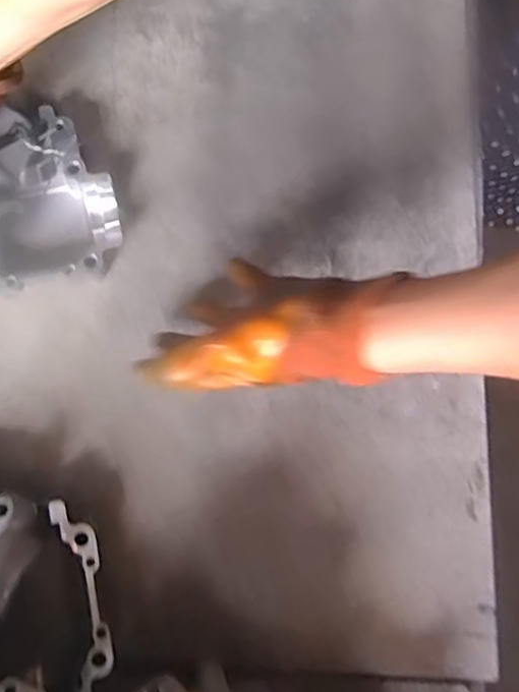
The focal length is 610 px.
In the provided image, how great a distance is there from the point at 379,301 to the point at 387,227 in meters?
0.212

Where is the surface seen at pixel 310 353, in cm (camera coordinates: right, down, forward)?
(2.9, 0.3, 36.8)

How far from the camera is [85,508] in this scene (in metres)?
0.496

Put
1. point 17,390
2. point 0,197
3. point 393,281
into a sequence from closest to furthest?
1. point 393,281
2. point 0,197
3. point 17,390

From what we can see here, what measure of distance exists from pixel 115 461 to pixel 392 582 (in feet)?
0.782

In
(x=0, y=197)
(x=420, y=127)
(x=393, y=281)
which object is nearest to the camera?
(x=393, y=281)

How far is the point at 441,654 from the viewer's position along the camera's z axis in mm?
533

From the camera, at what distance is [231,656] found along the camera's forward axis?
19.28 inches

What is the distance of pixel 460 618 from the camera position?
1.768ft

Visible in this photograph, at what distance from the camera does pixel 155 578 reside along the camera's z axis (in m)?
0.492

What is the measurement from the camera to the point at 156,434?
1.677 feet

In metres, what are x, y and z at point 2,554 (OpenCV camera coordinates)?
(-0.177, 0.141, 0.428)

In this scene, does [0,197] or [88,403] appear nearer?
[0,197]

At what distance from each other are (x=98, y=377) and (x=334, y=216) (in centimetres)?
24.9

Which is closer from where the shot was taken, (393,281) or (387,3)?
(393,281)

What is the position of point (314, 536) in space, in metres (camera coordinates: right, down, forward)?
(0.041, 0.148, 0.525)

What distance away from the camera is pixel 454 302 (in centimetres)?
32.9

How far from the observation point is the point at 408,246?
54.8 cm

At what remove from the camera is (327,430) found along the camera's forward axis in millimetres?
533

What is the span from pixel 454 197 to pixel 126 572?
0.416 m

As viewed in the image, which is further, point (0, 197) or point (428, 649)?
point (428, 649)

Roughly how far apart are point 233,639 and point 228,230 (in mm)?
319

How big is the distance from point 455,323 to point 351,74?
318 millimetres
